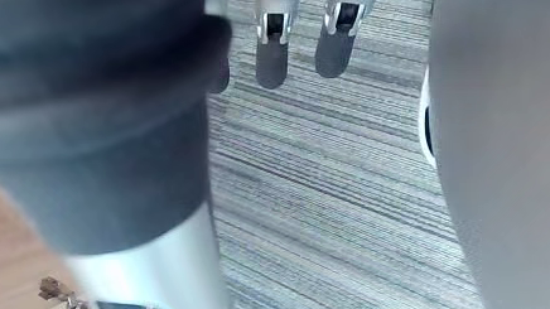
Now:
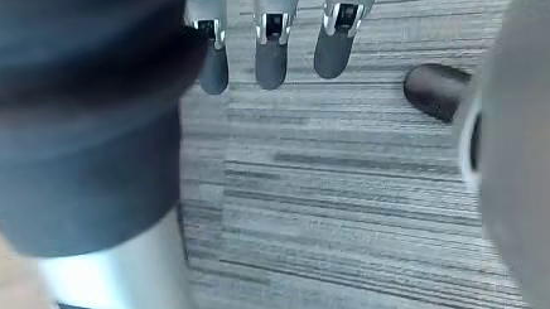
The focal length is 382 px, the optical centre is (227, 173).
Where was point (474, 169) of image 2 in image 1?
moved
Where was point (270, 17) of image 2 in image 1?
on the gripper
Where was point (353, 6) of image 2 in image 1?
on the gripper
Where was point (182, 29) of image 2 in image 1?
on the gripper
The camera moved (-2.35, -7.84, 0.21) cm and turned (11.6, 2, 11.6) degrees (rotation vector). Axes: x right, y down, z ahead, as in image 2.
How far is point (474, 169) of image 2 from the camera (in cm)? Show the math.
In image 1: it moved, so can't triangulate
Depth by eye ≈ 14.5 cm
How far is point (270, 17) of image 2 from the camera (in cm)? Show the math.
In image 1: it moves with the camera, so can't triangulate
Depth by eye ≈ 15.5 cm
